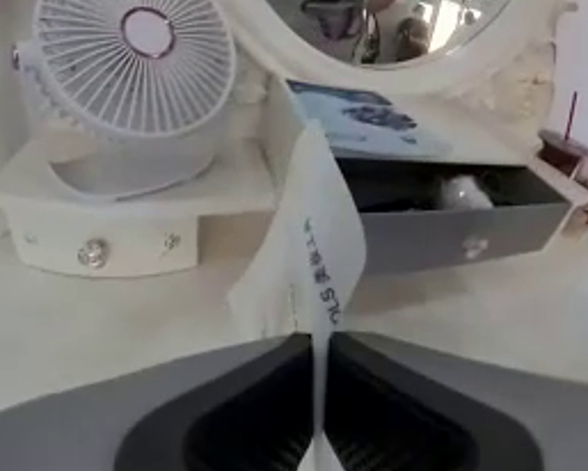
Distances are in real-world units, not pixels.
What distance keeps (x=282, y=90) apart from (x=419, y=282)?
0.256 meters

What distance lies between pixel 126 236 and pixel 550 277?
507 millimetres

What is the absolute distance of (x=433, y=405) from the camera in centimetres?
6.8

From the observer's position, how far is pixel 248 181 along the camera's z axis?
12.38 inches

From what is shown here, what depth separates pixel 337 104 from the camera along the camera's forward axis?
0.983 ft

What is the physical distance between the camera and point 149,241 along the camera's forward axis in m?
0.301

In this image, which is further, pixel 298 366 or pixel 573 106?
pixel 573 106

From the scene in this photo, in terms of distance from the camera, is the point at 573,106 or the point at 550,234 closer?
the point at 550,234

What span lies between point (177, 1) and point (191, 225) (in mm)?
190

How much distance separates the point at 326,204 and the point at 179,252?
241mm

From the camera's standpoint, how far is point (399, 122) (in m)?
0.293

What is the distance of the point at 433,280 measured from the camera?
0.385 m

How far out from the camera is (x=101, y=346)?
0.869 feet

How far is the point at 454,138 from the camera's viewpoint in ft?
0.969

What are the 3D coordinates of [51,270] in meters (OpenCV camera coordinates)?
(-0.230, 0.042, 0.300)

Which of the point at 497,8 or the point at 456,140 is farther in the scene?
the point at 497,8

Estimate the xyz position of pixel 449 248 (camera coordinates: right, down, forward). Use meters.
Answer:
(0.115, 0.012, 0.245)

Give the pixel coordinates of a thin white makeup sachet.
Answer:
(312, 250)
